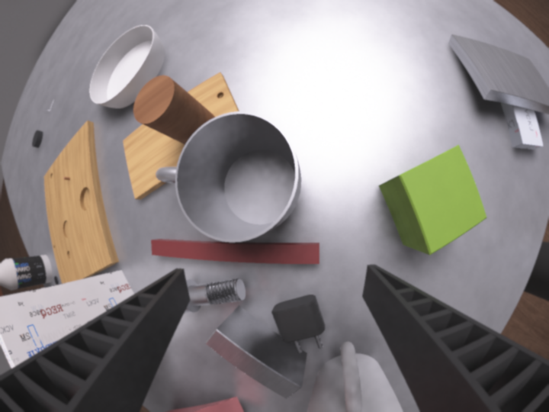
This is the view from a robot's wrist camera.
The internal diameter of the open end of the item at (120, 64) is 0.12 metres.
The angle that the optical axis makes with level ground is 78°.
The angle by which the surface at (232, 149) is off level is 81°.
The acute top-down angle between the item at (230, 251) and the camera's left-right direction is 1°.
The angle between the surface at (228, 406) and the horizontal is 90°.
